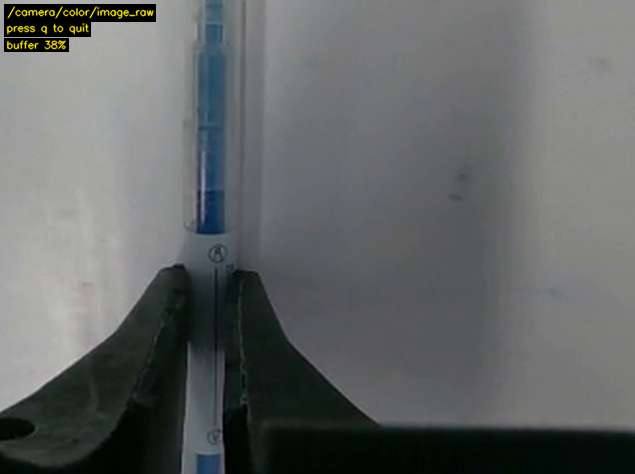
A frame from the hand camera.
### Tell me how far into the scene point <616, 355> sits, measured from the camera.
0.150 metres.

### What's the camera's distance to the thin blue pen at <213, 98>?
0.136 metres.

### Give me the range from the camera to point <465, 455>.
0.034 metres.

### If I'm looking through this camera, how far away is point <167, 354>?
0.103 metres.

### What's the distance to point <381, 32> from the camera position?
0.130 metres.

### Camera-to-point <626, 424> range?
0.155 metres.

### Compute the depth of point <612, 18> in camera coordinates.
0.128 metres.

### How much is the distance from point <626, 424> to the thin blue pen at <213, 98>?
0.100 metres.

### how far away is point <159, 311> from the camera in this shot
0.116 metres.

